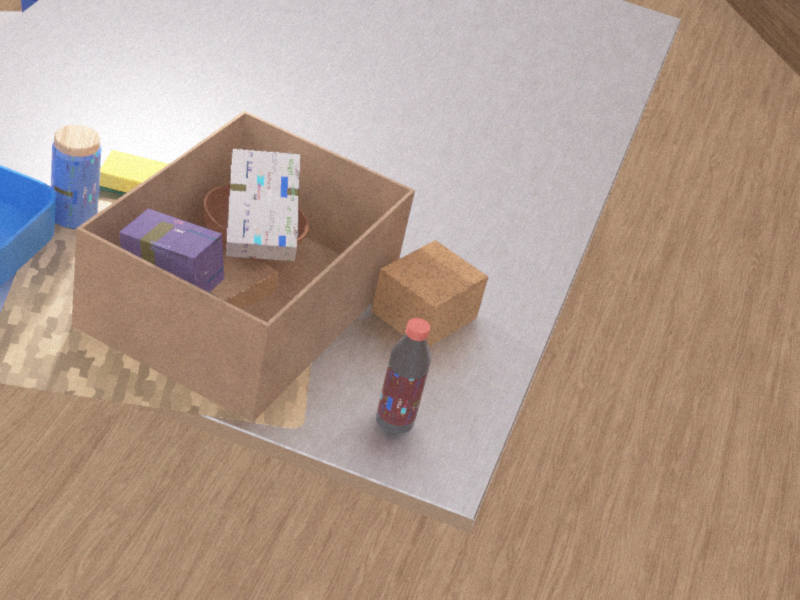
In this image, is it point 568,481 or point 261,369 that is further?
point 568,481

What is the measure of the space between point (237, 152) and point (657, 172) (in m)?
2.173

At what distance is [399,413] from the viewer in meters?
1.901

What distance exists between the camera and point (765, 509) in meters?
3.021

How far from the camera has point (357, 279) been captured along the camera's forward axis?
2.021 metres

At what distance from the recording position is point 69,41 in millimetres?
2549

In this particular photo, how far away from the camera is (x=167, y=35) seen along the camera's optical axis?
262.8 centimetres

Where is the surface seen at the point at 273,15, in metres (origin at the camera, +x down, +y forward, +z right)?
(-0.553, 2.761, -0.246)

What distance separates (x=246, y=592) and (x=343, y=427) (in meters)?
0.802

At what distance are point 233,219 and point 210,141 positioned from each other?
16.3 cm

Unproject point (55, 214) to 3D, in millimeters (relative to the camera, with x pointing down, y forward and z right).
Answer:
(-128, 2121, -514)

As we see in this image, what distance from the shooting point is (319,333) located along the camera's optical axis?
197.5cm

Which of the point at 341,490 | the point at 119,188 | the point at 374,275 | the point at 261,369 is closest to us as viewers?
the point at 261,369

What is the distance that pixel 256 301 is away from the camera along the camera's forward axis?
2.076m

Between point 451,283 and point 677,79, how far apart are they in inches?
102.44

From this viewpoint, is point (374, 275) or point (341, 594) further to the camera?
point (341, 594)

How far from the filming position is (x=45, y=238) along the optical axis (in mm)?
2087

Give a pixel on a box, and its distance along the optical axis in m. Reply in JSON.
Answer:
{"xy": [176, 248], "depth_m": 1.850}
